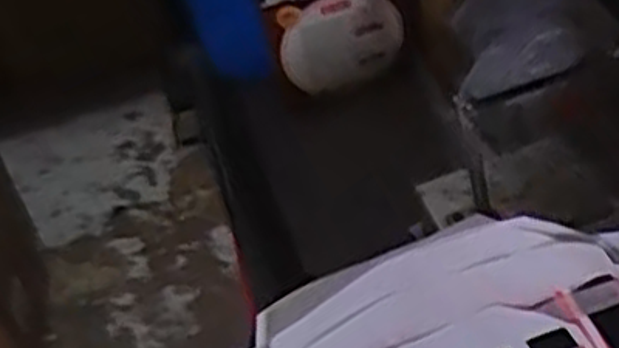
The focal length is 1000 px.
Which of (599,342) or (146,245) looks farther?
(146,245)

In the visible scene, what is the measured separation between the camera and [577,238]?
512 millimetres

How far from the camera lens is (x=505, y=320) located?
0.554 metres

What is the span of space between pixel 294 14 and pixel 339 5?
39 mm

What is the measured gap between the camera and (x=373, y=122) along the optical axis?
904 millimetres

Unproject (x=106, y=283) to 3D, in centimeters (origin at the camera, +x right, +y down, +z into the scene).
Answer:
(-38.5, 20.9, 193.2)

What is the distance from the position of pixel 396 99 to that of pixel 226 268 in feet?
3.344

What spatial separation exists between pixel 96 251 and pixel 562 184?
58.23 inches

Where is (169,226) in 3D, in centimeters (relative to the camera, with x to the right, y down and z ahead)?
(-26.6, 10.0, 193.0)

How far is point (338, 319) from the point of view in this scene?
0.557 meters

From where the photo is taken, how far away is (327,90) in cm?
90.0

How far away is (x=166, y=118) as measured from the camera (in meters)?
2.209

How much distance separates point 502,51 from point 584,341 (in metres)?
0.251

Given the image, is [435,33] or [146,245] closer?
[435,33]

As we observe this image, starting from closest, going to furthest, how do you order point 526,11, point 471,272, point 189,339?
1. point 471,272
2. point 526,11
3. point 189,339

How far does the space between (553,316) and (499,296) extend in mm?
34

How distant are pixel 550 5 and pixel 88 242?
1.506 m

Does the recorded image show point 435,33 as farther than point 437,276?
Yes

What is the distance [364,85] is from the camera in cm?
90.2

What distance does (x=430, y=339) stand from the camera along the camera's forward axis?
56.7 cm

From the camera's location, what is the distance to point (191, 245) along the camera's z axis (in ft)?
6.311

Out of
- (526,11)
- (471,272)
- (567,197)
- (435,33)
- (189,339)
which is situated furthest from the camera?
(189,339)

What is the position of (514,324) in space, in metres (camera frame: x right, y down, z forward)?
(0.115, 0.085, 0.554)
